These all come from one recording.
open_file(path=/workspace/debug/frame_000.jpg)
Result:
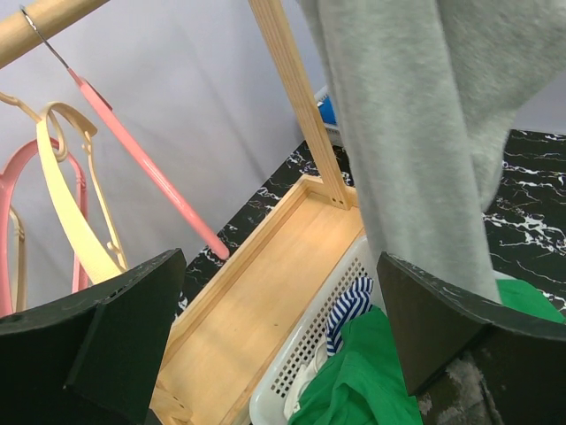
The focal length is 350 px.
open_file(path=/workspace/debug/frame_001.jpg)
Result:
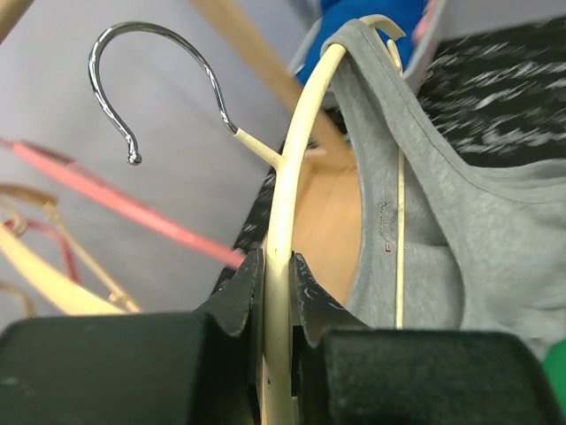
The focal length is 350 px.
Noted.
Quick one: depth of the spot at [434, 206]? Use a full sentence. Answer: From where the picture was taken, the spot at [434, 206] is about 236 millimetres away.
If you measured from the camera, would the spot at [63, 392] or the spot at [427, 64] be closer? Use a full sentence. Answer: The spot at [63, 392] and the spot at [427, 64] differ in depth, and the closer of them is the spot at [63, 392].
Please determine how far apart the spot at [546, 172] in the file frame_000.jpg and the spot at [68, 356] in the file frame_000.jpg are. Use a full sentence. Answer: Going straight from the spot at [546, 172] in the file frame_000.jpg to the spot at [68, 356] in the file frame_000.jpg covers 816 millimetres.
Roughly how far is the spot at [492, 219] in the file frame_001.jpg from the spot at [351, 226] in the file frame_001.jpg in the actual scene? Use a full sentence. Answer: A straight line from the spot at [492, 219] in the file frame_001.jpg to the spot at [351, 226] in the file frame_001.jpg would be 391 millimetres long.
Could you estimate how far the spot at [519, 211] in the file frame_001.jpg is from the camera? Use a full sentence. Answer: The estimated depth of the spot at [519, 211] in the file frame_001.jpg from the camera is 275 millimetres.
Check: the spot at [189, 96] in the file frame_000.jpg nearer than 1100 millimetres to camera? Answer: Yes.
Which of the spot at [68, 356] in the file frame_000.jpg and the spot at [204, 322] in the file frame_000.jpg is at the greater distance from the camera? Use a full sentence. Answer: Given the spot at [68, 356] in the file frame_000.jpg and the spot at [204, 322] in the file frame_000.jpg, the farther one from the lens is the spot at [204, 322] in the file frame_000.jpg.
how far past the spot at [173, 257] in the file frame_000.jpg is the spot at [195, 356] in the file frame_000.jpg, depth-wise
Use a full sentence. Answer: The distance from the camera to the spot at [195, 356] in the file frame_000.jpg exceeds that to the spot at [173, 257] in the file frame_000.jpg by 534 millimetres.
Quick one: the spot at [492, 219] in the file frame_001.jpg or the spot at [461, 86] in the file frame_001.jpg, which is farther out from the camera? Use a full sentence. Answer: Ranking the spot at [461, 86] in the file frame_001.jpg and the spot at [492, 219] in the file frame_001.jpg by depth, the farther comes out as the spot at [461, 86] in the file frame_001.jpg.
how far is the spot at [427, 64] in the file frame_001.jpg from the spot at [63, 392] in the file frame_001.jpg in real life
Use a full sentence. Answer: The Euclidean distance from the spot at [63, 392] in the file frame_001.jpg to the spot at [427, 64] in the file frame_001.jpg measures 811 millimetres.
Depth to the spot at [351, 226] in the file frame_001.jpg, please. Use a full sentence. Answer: The spot at [351, 226] in the file frame_001.jpg is at a depth of 654 millimetres.
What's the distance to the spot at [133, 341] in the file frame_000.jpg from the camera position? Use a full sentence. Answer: From the lens, the spot at [133, 341] in the file frame_000.jpg is about 102 millimetres away.
